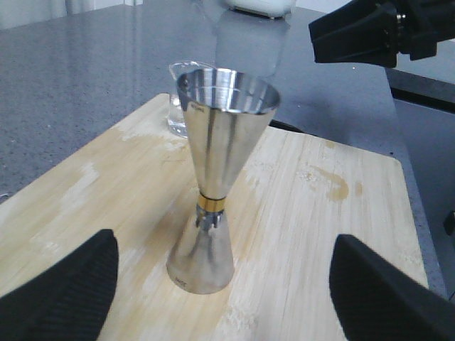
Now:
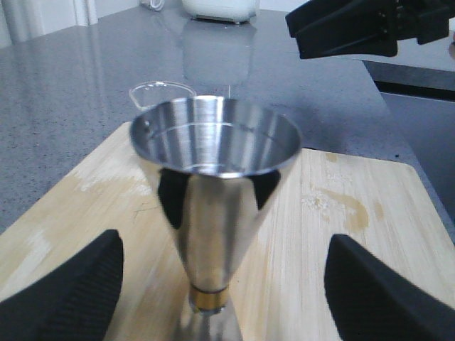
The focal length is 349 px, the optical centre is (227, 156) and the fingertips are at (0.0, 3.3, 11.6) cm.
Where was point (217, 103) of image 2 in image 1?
[232, 75]
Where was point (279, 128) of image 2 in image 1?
[267, 93]
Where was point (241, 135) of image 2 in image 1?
[244, 97]
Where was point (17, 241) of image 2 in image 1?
[74, 167]
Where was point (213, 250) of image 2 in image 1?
[217, 163]
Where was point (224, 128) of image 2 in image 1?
[234, 92]
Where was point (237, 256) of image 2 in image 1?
[231, 172]
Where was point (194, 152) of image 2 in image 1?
[214, 105]
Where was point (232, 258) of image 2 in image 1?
[228, 173]
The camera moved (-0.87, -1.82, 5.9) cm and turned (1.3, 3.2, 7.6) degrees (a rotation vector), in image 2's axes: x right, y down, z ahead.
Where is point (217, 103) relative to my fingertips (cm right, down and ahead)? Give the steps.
Match in image 1: (232, 75)
Lens distortion: small, but the shift is too small to rely on once the turn is undone
Depth by eye ≈ 11.1 cm
Right of the camera = (x − centre x) × depth / focal length = (217 − 227) × 11.1 / 349 = -0.3 cm
Down from the camera = (y − centre y) × depth / focal length = (103 − 156) × 11.1 / 349 = -1.7 cm
Offset = (right, down, depth) − fingertips = (-0.3, -1.7, 11.1) − (0.0, 3.3, 11.6) = (-0.3, -5.0, -0.5) cm
If I closed now, would that point be between the fingertips? no
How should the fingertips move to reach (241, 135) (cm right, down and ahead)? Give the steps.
Match in image 1: (244, 97)
Lens distortion: small
Corrected for the turn = (244, 97) rotated by (-1.3, -3.2, -7.6) degrees = (217, 105)
Disparity in y = 105 − 135 = -30 px
Pixels from centre = 105 − 156 = -51 px
Depth = (focal length × move down − pixels from centre × move ahead) / disparity = (349 × (-1.82) − (-51) × 5.9) / (-30) = (-635.18 − (-300.9)) / (-30) = -334.28 / (-30) = 11.1 cm
Right of the camera = (x − centre x) × depth / focal length = (241 − 227) × 11.1 / 349 = 0.4 cm
Down from the camera = (y − centre y) × depth / focal length = (135 − 156) × 11.1 / 349 = -0.7 cm
Offset = (right, down, depth) − fingertips = (0.4, -0.7, 11.1) − (0.0, 3.3, 11.6) = (0.4, -4.0, -0.5) cm
If I closed now, would that point be between the fingertips? no
